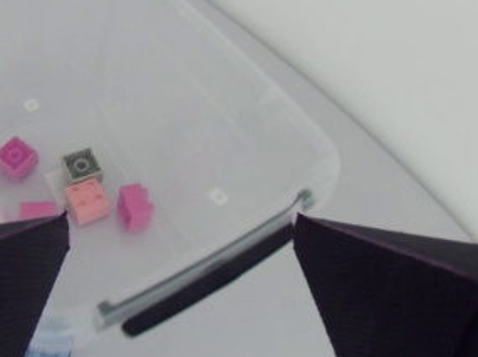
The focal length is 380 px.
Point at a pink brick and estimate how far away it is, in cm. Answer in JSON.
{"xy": [88, 201], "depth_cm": 32.3}
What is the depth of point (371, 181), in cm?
44.7
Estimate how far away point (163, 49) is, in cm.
31.5
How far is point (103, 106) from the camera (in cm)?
43.3
